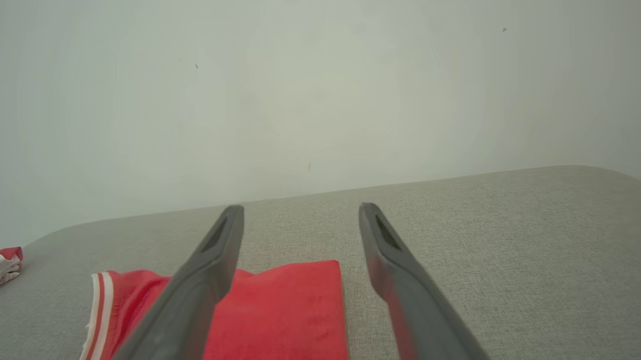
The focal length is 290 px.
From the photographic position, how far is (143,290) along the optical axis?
9.31 inches

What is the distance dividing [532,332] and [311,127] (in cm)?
49.9

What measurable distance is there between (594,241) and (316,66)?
0.490 m

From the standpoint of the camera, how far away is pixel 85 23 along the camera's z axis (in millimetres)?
593

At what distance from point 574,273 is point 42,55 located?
99.3 centimetres

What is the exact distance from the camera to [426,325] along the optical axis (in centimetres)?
6.3

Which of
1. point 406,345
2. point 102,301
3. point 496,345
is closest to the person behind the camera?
point 406,345

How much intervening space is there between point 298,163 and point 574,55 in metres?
0.537

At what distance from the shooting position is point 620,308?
195 mm

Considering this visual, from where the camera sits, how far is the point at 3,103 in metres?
0.679

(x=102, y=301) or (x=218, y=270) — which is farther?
(x=102, y=301)

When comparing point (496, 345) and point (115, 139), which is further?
point (115, 139)

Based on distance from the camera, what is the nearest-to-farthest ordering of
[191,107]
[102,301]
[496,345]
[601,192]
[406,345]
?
1. [406,345]
2. [496,345]
3. [102,301]
4. [601,192]
5. [191,107]

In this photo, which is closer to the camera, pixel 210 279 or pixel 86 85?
pixel 210 279

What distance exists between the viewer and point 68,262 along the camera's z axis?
39.7cm

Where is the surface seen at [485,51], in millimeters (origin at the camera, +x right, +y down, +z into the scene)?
(291, -227, 530)

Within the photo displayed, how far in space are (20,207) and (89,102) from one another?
464mm

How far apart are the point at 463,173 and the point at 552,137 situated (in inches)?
6.76

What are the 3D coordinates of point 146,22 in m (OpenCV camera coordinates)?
(-0.347, -0.315, 0.579)

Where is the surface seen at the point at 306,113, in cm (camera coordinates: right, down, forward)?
(-3.0, -13.6, 60.1)

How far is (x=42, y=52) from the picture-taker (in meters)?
0.624

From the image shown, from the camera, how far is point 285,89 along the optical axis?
59.0cm

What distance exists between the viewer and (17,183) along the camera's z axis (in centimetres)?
75.9
